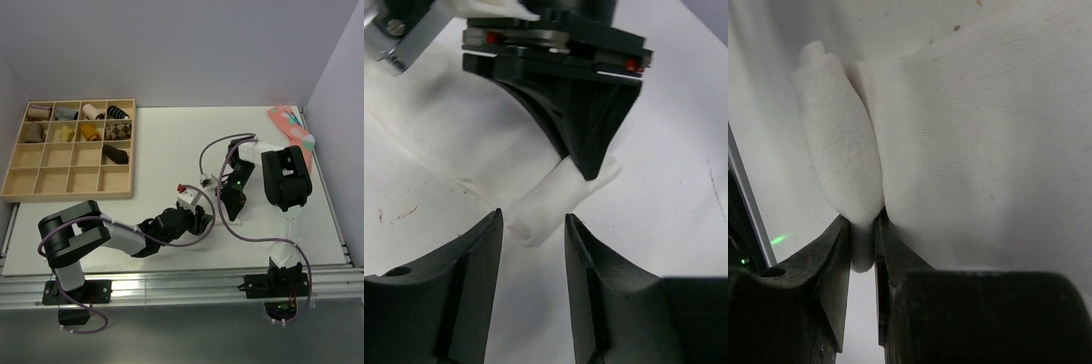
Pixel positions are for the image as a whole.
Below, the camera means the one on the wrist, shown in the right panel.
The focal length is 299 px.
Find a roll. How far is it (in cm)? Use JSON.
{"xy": [841, 144], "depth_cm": 12.3}
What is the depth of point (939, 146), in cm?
11.4
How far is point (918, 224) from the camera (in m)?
0.138
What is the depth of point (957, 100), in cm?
10.2
